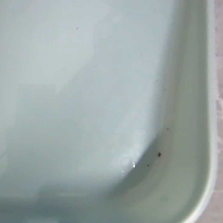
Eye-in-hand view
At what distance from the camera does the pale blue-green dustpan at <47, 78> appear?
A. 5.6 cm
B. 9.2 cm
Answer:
B.
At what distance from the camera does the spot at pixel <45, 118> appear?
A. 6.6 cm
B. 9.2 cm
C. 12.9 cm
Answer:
B.
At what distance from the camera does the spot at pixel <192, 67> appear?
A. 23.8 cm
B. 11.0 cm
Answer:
B.
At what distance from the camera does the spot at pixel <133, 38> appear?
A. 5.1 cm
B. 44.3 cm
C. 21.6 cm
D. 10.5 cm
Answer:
D.
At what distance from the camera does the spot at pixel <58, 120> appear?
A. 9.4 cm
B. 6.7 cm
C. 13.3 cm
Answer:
A.
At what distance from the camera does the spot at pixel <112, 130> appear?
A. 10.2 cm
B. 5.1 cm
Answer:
A.
